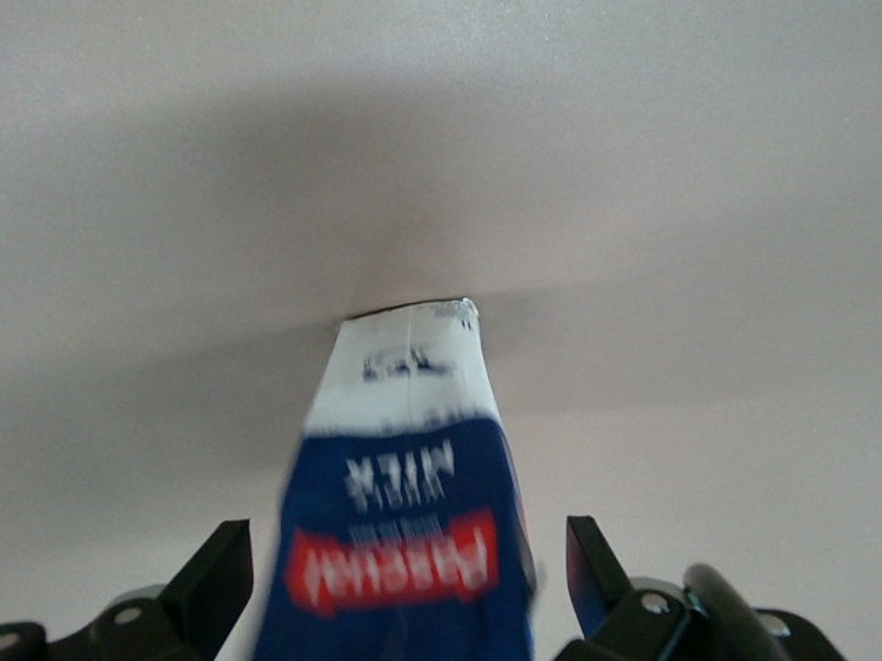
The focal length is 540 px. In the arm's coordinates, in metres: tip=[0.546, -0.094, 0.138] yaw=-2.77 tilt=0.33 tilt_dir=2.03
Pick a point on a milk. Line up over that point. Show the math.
Milk: pixel (400, 530)
Where the gripper would land: (409, 526)
Error right in the picture ≈ -0.002 m
Error up in the picture ≈ 0.011 m
Picture right, in the arm's axes = (cos(yaw), sin(yaw)) = (cos(-2.77), sin(-2.77)) = (-0.932, -0.363)
Picture up, in the arm's axes = (-sin(yaw), cos(yaw)) = (0.363, -0.932)
Move = error right × picture right + error up × picture up = -0.002 × (-0.932, -0.363) + 0.011 × (0.363, -0.932) = (0.006, -0.010) m
Goal = tip + move = (0.546, -0.094) + (0.006, -0.010) = (0.552, -0.104) m
Distance to move = √(0.006² + (-0.010)²) = 0.012 m
Lined up to begin with (within 0.02 m)? 0.012 < 0.02, so yes
